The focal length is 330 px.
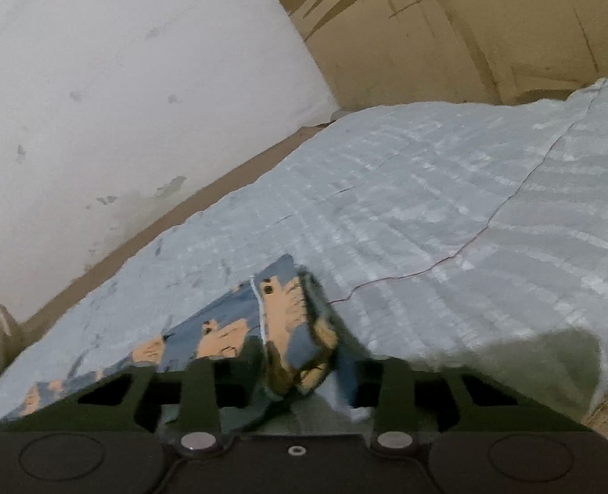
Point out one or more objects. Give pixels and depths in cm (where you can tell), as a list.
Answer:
- bedspread (451, 206): 23.2 cm
- pants (213, 336)

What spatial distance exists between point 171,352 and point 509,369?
0.705 feet

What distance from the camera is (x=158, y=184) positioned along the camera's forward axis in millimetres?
1362

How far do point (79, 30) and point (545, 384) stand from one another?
176.3 cm

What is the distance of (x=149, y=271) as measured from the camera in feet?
1.62

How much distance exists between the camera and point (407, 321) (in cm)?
16.5

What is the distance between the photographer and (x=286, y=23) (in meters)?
1.23

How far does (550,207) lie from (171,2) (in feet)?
5.13

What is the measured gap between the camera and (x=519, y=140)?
234mm

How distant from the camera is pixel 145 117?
1.25 meters

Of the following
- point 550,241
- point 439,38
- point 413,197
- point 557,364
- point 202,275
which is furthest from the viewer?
point 439,38

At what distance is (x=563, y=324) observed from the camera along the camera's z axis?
4.23 inches

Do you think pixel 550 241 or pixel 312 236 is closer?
pixel 550 241

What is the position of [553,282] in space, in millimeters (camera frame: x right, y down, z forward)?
(116, 15, 123)

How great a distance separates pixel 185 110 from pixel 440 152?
1254 mm

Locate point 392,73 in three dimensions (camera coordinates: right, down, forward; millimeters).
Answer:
(246, -482, 819)

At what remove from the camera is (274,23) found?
47.85 inches

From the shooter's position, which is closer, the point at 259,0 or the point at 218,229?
the point at 218,229
